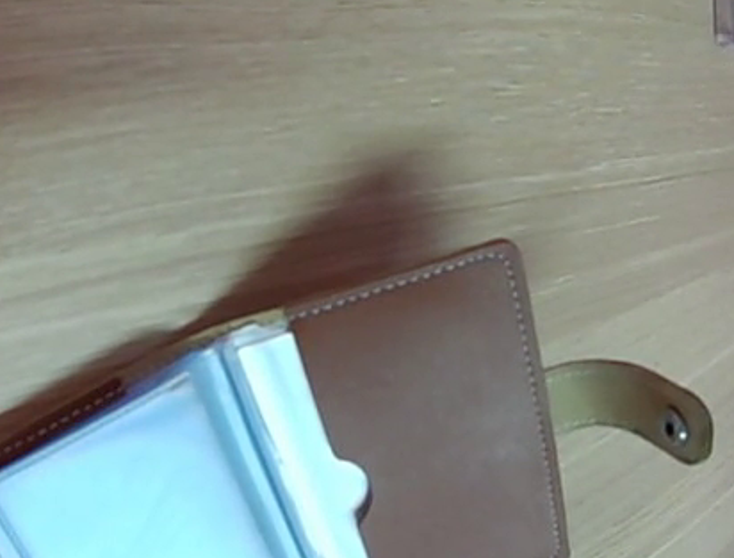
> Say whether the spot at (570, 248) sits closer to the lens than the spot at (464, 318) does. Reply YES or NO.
NO
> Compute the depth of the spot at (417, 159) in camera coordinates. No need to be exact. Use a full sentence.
Relative to the camera, the spot at (417, 159) sits at a depth of 20 centimetres.
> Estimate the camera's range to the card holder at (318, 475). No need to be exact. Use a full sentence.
In camera coordinates, the card holder at (318, 475) has a depth of 19 centimetres.
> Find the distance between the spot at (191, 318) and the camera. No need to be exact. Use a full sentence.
The spot at (191, 318) lies at roughly 17 centimetres from the camera.
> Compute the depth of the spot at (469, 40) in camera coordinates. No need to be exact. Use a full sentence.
Relative to the camera, the spot at (469, 40) sits at a depth of 21 centimetres.
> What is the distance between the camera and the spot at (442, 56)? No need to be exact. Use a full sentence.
The distance from the camera to the spot at (442, 56) is 20 centimetres.
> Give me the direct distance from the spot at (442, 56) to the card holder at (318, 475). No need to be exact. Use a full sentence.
The 3D distance between the spot at (442, 56) and the card holder at (318, 475) comes to 12 centimetres.
